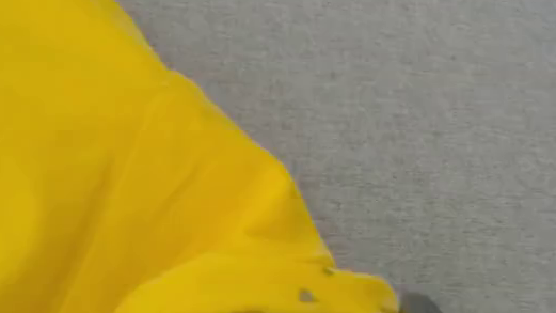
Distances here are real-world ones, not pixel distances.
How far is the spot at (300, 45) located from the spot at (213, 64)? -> A string stretched from the spot at (300, 45) to the spot at (213, 64) would measure 1.4 inches.
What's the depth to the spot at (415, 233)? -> In camera coordinates, the spot at (415, 233) has a depth of 6.6 inches.
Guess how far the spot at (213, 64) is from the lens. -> From where the picture was taken, the spot at (213, 64) is about 7.4 inches away.
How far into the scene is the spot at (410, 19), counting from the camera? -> In camera coordinates, the spot at (410, 19) has a depth of 9.2 inches.
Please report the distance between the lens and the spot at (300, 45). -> The spot at (300, 45) appears at a camera distance of 8.1 inches.
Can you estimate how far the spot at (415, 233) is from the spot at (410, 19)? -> The spot at (415, 233) lies at a distance from the spot at (410, 19) of about 4.2 inches.
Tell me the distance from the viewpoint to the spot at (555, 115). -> The distance between the lens and the spot at (555, 115) is 8.6 inches.
